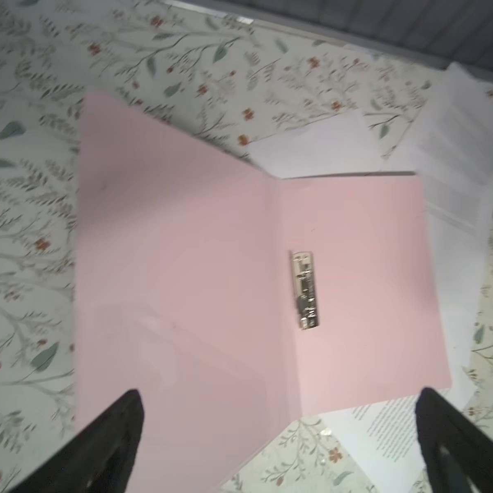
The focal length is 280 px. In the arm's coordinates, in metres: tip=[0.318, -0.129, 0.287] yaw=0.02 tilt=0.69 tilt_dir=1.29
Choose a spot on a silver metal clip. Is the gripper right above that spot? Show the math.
Silver metal clip: pixel (301, 259)
Where the gripper would land: (225, 331)
Error right in the picture: about 0.103 m
Error up in the picture: about 0.091 m
Picture right, in the arm's axes = (cos(yaw), sin(yaw)) = (cos(0.02), sin(0.02)) = (1.000, 0.020)
Picture up, in the arm's axes = (-sin(yaw), cos(yaw)) = (-0.020, 1.000)
Move = error right * picture right + error up * picture up = 0.103 * (1.000, 0.020) + 0.091 * (-0.020, 1.000) = (0.101, 0.093) m
Goal = tip + move = (0.318, -0.129) + (0.101, 0.093) = (0.419, -0.036) m
Length of the move = sqrt(0.101^2 + 0.093^2) = 0.137 m
Lined up (within 0.02 m)? 0.137 >= 0.02, so no
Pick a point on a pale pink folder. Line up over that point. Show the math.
Pale pink folder: pixel (192, 228)
Where the gripper would land: (225, 331)
Error right in the picture: about -0.041 m
Error up in the picture: about 0.099 m
Picture right, in the arm's axes = (cos(yaw), sin(yaw)) = (cos(0.02), sin(0.02)) = (1.000, 0.020)
Picture up, in the arm's axes = (-sin(yaw), cos(yaw)) = (-0.020, 1.000)
Move = error right * picture right + error up * picture up = -0.041 * (1.000, 0.020) + 0.099 * (-0.020, 1.000) = (-0.043, 0.098) m
Goal = tip + move = (0.318, -0.129) + (-0.043, 0.098) = (0.275, -0.031) m
Length of the move = sqrt((-0.043)^2 + 0.098^2) = 0.107 m
Lined up to begin with (within 0.02 m)? 0.107 >= 0.02, so no
